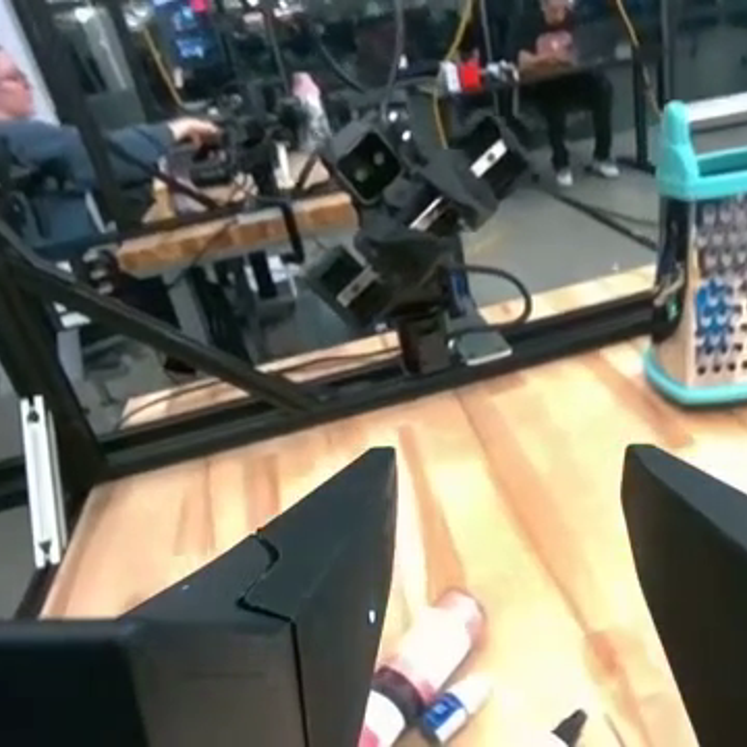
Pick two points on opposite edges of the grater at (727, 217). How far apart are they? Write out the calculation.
Physical span ≈ 24.9 cm
Opposite edges: (720, 100), (738, 401)
Span in pixels = √((738 - 720)² + (401 - 100)²) = 302 px
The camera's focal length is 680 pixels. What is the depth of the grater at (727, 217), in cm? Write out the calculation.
Distance from the camera = focal length × physical span / span in pixels = 680 × 24.9 / 302 = 56.1 cm
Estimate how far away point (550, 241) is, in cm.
362.0
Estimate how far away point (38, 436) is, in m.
0.60
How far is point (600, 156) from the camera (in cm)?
469.4
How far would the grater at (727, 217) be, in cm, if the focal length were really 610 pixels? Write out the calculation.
Distance from the camera = focal length × physical span / span in pixels = 610 × 24.9 / 302 = 50.3 cm
